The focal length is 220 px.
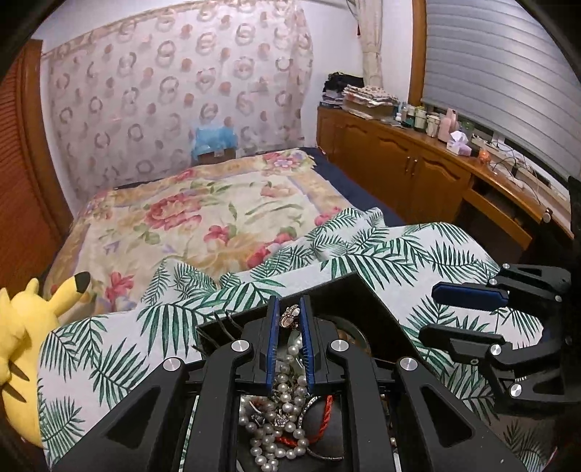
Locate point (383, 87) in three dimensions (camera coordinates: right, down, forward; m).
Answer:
(0.817, -1.403, 1.472)

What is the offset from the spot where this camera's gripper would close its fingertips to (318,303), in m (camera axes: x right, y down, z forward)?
(0.022, 0.009, 0.040)

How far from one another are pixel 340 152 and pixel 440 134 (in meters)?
0.888

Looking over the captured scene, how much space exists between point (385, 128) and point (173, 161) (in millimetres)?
1665

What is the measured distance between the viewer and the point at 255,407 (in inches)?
4.85

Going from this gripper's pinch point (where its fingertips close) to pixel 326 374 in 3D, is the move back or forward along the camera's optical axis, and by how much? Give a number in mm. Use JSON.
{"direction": "back", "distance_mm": 62}

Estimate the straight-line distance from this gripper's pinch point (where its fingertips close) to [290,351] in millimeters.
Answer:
45

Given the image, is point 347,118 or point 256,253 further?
point 347,118

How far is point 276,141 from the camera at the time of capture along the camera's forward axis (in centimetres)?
184.6

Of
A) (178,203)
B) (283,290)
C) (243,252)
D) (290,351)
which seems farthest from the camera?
(178,203)

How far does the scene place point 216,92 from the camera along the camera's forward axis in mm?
1414

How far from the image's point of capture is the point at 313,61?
1.481 m

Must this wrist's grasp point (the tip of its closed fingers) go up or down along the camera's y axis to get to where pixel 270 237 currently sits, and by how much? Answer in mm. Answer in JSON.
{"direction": "up", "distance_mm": 64}

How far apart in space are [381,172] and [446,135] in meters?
0.556

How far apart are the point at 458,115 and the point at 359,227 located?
4.656ft

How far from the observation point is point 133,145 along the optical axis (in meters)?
1.340

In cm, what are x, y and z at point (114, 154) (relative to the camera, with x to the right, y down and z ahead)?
(-143.8, -75.8, 128.9)

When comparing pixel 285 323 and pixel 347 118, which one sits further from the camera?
pixel 347 118

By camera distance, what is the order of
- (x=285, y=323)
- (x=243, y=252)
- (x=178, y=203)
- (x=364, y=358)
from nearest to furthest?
(x=364, y=358) → (x=285, y=323) → (x=243, y=252) → (x=178, y=203)

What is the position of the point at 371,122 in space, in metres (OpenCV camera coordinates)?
(0.574, -0.881, 1.337)

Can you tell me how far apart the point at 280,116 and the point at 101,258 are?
1.739 meters

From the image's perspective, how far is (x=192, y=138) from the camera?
1.572 metres

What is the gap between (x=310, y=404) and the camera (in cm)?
13.2

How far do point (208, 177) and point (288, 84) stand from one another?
1205 mm

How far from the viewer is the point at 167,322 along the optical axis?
0.188 m

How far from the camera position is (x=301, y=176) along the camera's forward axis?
1082 millimetres

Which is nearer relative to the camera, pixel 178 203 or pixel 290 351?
pixel 290 351
